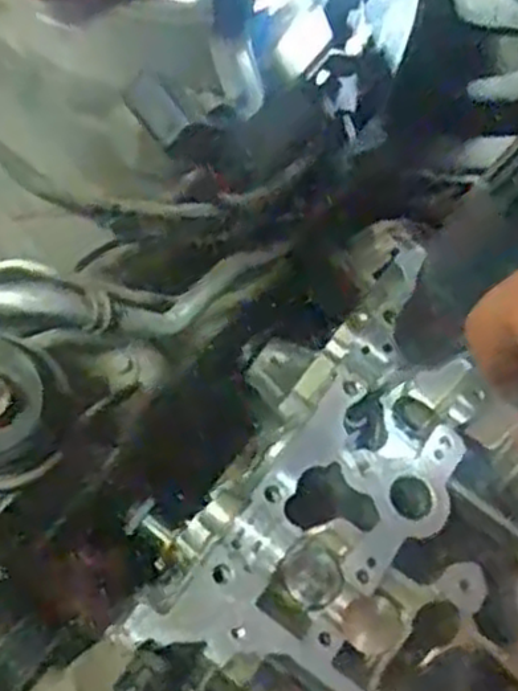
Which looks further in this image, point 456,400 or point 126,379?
point 126,379

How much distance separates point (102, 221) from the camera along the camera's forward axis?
0.601 meters

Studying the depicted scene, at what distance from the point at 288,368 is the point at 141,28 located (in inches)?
12.49

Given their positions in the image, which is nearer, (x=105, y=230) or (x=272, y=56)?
(x=272, y=56)

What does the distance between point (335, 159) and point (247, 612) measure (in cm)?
33.3

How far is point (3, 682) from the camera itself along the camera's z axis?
611 mm

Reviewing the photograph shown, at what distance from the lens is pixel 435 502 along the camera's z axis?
510mm

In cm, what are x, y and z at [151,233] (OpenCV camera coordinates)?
(-7.6, -7.9, 62.8)

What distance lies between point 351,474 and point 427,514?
0.046 meters

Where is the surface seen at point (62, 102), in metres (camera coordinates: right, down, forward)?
(-0.118, -0.147, 0.534)

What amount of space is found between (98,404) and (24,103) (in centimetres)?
20.7

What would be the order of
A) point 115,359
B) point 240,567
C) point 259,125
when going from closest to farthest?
point 240,567 < point 259,125 < point 115,359

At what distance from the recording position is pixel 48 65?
1.681 ft

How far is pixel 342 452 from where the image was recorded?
51.2 cm

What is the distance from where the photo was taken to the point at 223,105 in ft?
1.511

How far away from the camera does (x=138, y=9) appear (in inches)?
18.51

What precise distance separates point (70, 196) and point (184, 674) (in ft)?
1.026

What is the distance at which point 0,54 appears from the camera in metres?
0.508

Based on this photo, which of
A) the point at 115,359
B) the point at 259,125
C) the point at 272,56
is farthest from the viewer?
the point at 115,359

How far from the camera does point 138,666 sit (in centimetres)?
43.6

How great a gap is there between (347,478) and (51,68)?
0.952 ft

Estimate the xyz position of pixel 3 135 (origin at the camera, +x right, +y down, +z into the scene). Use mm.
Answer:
(-163, -134, 561)
